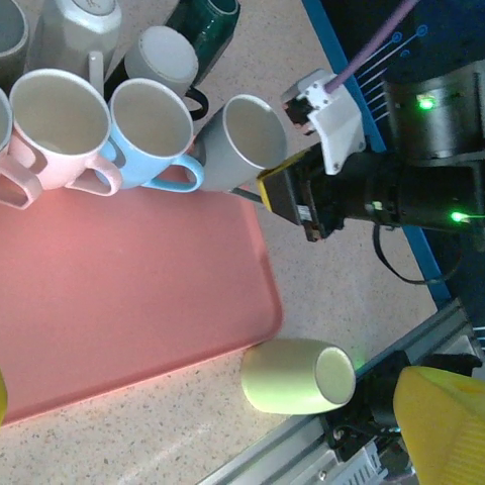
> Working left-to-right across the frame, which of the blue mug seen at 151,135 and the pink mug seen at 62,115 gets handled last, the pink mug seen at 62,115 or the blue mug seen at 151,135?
The blue mug
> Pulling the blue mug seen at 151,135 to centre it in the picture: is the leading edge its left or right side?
Right
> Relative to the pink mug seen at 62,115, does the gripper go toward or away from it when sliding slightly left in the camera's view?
Toward
